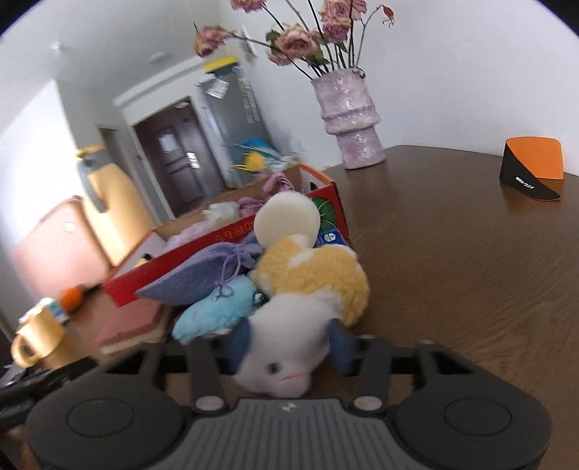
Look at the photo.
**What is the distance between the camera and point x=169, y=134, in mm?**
Approximately 4004 mm

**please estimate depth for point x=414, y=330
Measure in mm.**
Approximately 167 mm

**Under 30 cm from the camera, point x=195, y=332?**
Yes

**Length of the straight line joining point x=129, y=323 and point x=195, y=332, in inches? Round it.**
Approximately 5 in

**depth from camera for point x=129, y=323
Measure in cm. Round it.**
Approximately 26 cm

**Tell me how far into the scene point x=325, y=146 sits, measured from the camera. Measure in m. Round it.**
Approximately 1.41 m

